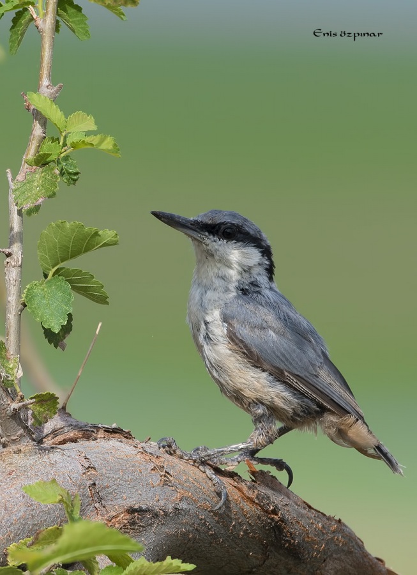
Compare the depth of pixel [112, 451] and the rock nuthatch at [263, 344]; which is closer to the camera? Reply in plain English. In the comparison between pixel [112, 451] and the rock nuthatch at [263, 344], the closer to the camera is pixel [112, 451].
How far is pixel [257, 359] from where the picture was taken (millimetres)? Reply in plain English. The distance from the camera to pixel [257, 359] comes out to 385 millimeters.
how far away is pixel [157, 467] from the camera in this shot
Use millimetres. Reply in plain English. Relative to the camera, pixel [157, 467] sits at a depth of 285 millimeters.
